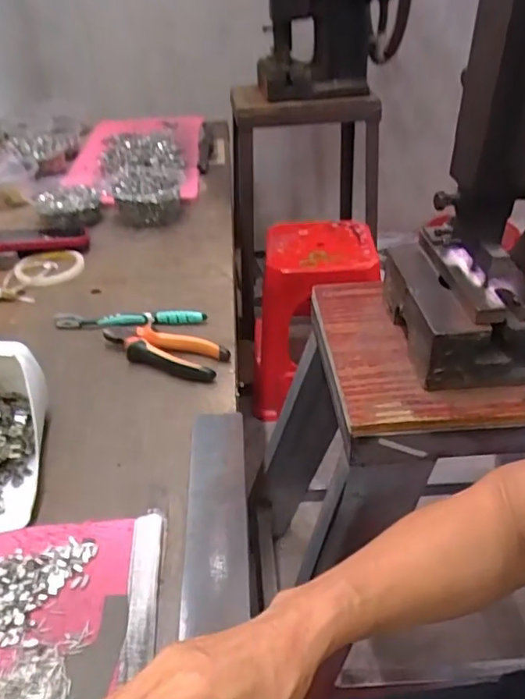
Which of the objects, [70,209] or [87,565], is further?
[70,209]

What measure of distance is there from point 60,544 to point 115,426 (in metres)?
0.150

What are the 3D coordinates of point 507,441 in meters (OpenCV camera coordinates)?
(0.271, 0.102, 0.611)

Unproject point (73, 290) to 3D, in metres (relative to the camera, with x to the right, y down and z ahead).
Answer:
(-0.263, -0.082, 0.768)

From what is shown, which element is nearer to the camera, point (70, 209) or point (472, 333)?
point (472, 333)

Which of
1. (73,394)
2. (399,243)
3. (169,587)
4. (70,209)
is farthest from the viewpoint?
(399,243)

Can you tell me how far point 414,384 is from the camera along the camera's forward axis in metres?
0.631

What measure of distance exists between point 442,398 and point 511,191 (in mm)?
226

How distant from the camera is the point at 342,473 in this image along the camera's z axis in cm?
65.7

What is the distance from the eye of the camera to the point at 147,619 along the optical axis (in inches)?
14.88

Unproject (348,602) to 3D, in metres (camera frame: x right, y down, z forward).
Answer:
(0.052, 0.153, 0.332)

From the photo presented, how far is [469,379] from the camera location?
61.7 centimetres

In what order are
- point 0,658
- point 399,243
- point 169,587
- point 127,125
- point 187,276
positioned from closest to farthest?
point 0,658 < point 169,587 < point 187,276 < point 127,125 < point 399,243

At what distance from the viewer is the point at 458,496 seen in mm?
410

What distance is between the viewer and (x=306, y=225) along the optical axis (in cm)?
152.9

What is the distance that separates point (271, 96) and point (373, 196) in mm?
558

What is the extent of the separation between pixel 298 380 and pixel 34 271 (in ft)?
1.456

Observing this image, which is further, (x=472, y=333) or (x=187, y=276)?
(x=187, y=276)

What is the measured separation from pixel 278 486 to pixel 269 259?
0.617 m

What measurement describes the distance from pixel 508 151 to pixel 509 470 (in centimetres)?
30.4

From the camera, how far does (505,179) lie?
0.546 meters

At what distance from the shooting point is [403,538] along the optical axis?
380 millimetres

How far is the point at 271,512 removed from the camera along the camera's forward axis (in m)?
1.086
